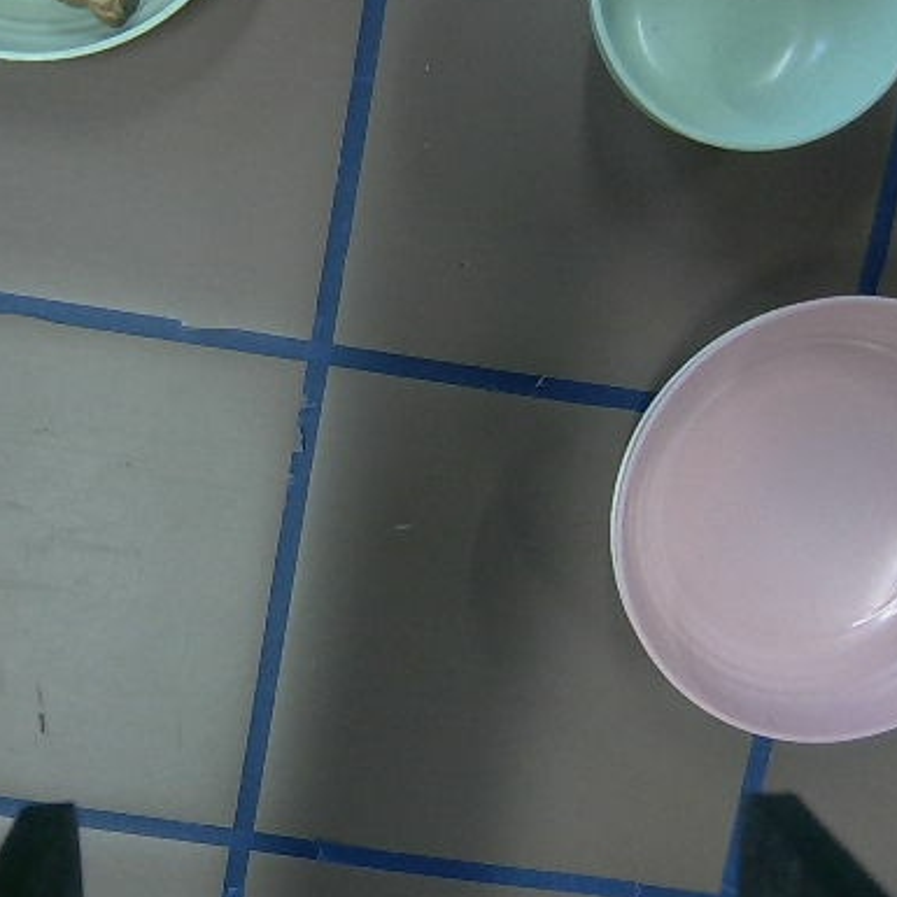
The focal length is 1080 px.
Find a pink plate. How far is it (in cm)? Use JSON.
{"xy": [837, 513], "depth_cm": 50.0}
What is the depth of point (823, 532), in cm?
50.2
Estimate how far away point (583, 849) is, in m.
0.528
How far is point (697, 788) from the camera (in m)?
0.524
